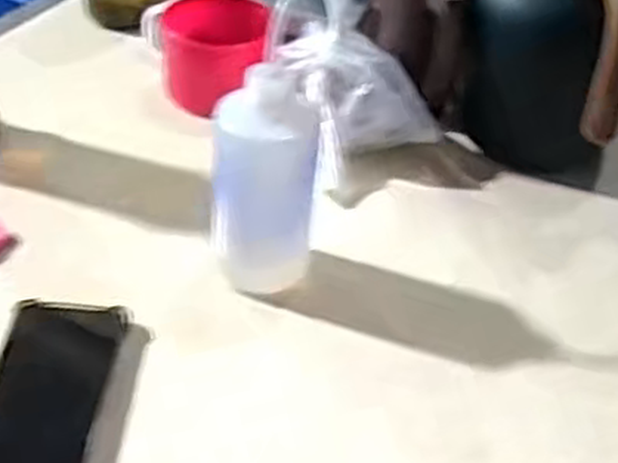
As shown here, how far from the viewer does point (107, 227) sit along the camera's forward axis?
69.6cm

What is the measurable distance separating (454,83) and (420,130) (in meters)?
0.06

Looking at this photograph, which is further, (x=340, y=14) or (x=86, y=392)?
(x=340, y=14)

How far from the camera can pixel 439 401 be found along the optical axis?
59.1 centimetres

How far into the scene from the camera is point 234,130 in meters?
0.59

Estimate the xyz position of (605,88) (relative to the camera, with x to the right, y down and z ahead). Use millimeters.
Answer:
(221, -107, 679)

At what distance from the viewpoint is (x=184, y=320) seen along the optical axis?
2.079 ft

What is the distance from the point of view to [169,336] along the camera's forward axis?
622mm

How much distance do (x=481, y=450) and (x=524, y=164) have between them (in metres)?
0.32

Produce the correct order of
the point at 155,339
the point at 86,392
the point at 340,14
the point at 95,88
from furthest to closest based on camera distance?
the point at 95,88, the point at 340,14, the point at 155,339, the point at 86,392

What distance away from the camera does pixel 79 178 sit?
2.524 feet

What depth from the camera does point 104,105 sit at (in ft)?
2.76

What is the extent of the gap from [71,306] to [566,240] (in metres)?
0.40

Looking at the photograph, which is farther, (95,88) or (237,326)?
(95,88)

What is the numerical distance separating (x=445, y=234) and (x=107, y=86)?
0.36m

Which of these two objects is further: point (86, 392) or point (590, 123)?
point (590, 123)

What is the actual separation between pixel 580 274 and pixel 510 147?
0.14 metres

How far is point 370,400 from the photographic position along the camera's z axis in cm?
59.7

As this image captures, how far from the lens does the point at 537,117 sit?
0.79 m

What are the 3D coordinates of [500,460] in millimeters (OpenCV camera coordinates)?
(119, 143, 560)

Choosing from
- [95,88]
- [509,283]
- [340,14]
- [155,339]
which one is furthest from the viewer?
[95,88]

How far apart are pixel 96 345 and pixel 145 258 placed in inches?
4.04

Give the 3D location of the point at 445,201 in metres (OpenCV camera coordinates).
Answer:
(0.114, -0.025, 0.758)
